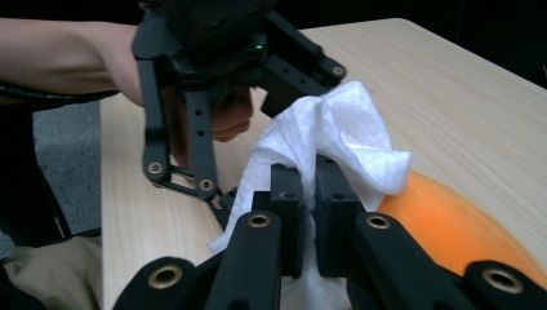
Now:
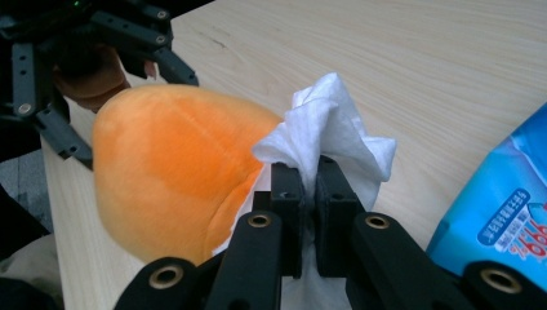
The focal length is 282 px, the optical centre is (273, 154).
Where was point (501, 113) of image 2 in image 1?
out of view
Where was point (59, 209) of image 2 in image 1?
[112, 247]
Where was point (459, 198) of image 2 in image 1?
out of view
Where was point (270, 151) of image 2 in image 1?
moved
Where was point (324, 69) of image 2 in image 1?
[424, 162]
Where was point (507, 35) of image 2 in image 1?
out of view
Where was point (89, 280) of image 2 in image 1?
out of view
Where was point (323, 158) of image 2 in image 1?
moved
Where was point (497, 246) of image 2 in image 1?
out of view
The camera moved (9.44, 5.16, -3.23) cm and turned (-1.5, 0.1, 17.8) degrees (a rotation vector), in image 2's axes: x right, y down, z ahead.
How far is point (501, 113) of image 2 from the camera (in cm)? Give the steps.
Match in image 1: out of view, so can't triangulate
Depth by eye ≈ 23.6 cm
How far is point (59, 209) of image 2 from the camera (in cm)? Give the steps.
Match in image 1: (112, 247)
Lens distortion: small
With the camera's turn undone = (112, 247) rotated by (1.5, -0.1, -17.8) degrees = (148, 283)
Disparity in x = 148 - 59 = 89 px
Pixels from centre = 148 - 273 = -125 px
Depth = (focal length × move right - pixels from centre × move ahead) / disparity = (282 × 9.44 - (-125) × (-3.23)) / 89 = (2662.08 - 403.75) / 89 = 2258.33 / 89 = 25.4 cm
